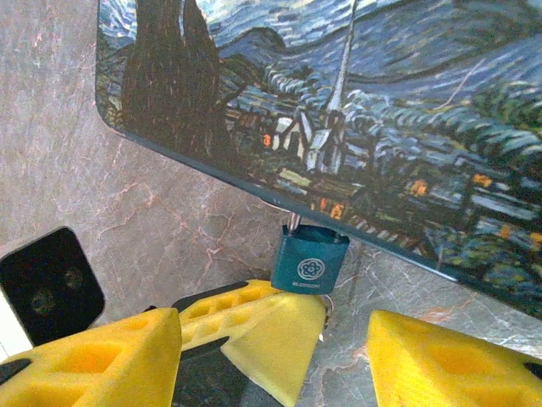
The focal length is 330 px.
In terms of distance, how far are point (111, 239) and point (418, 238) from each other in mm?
278

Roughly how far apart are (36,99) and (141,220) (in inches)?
8.03

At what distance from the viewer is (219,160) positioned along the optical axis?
0.295 ft

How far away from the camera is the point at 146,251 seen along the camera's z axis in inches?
9.92

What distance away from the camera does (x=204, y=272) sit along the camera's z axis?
215 mm

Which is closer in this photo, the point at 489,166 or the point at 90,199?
the point at 489,166

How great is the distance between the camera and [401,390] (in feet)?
0.231

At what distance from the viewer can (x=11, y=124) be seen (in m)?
0.388

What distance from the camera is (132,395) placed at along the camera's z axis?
0.209ft

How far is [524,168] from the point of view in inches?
1.98

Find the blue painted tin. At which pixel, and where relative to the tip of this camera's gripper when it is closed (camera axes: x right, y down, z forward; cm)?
(339, 110), offset (1.2, -5.3, -2.8)

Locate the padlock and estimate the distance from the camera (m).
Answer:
[309, 261], 0.119 m

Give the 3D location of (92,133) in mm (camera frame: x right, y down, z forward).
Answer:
(-154, -57, 278)

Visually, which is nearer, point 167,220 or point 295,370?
point 295,370

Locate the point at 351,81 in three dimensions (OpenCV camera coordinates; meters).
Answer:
(0.015, -0.023, 0.063)

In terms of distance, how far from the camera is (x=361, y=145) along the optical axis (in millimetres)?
64

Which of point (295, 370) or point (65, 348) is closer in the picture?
point (65, 348)

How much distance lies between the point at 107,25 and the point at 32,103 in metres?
0.310
